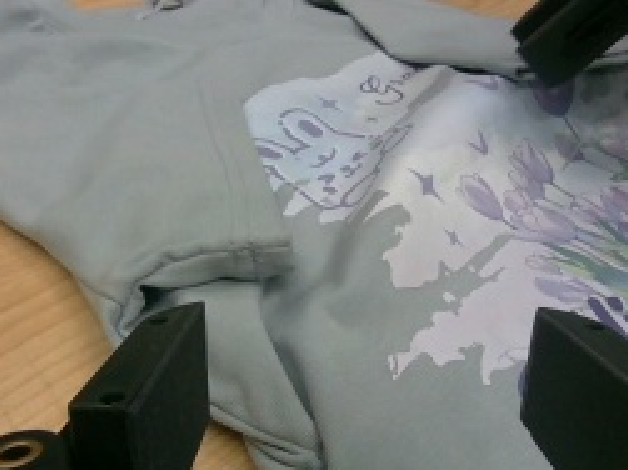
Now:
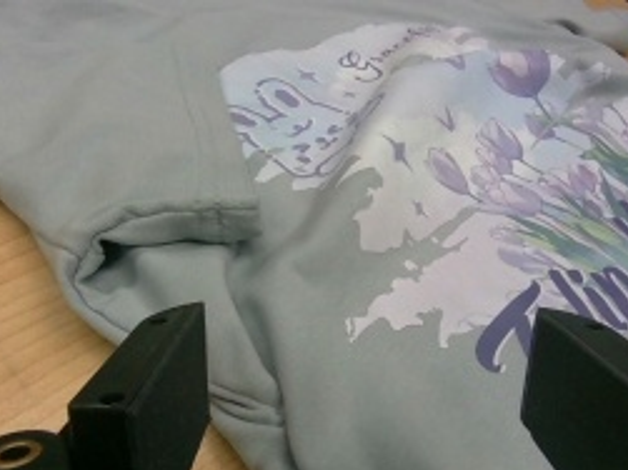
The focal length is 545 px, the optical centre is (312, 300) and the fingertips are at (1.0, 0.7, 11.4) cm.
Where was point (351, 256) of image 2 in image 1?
[387, 292]
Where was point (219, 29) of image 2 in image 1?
[239, 61]
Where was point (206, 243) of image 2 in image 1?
[241, 281]
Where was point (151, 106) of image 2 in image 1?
[179, 144]
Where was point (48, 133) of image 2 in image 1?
[84, 178]
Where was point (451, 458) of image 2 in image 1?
out of view
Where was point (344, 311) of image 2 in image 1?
[385, 347]
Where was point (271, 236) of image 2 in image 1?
[304, 272]
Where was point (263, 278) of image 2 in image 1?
[300, 318]
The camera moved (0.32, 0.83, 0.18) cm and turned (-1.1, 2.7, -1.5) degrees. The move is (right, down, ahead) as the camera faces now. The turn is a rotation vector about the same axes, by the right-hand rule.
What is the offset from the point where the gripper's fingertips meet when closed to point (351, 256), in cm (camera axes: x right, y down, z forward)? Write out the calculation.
Same point in image 1: (387, 292)
Lens distortion: small
Without the rotation = (387, 292) rotated by (1.1, -2.7, 1.5) degrees = (361, 283)
Parallax in y = 283 - 256 = 27 px
Pixels from centre = 283 - 300 = -17 px
Depth = (focal length * move down - pixels from centre * move ahead) / parallax = (545 * 0.83 - (-17) * 0.18) / 27 = (452.35 - (-3.06)) / 27 = 455.41 / 27 = 16.9 cm
Right of the camera = (x - centre x) * depth / focal length = (351 - 312) * 16.9 / 545 = 1.2 cm
Down from the camera = (y - centre y) * depth / focal length = (256 - 300) * 16.9 / 545 = -1.4 cm
Offset = (right, down, depth) - fingertips = (1.2, -1.4, 16.9) - (1.0, 0.7, 11.4) = (0.2, -2.1, 5.5) cm
Between the fingers? no
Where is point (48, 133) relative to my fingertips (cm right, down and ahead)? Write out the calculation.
Same point in image 1: (84, 178)
Lens distortion: small
Without the rotation = (84, 178) rotated by (1.1, -2.7, 1.5) degrees = (56, 158)
Parallax in y = 158 - 133 = 25 px
Pixels from centre = 158 - 300 = -142 px
Depth = (focal length * move down - pixels from centre * move ahead) / parallax = (545 * 0.83 - (-142) * 0.18) / 25 = (452.35 - (-25.56)) / 25 = 477.91 / 25 = 19.1 cm
Right of the camera = (x - centre x) * depth / focal length = (48 - 312) * 19.1 / 545 = -9.3 cm
Down from the camera = (y - centre y) * depth / focal length = (133 - 300) * 19.1 / 545 = -5.9 cm
Offset = (right, down, depth) - fingertips = (-9.3, -5.9, 19.1) - (1.0, 0.7, 11.4) = (-10.3, -6.6, 7.7) cm
Between the fingers? no
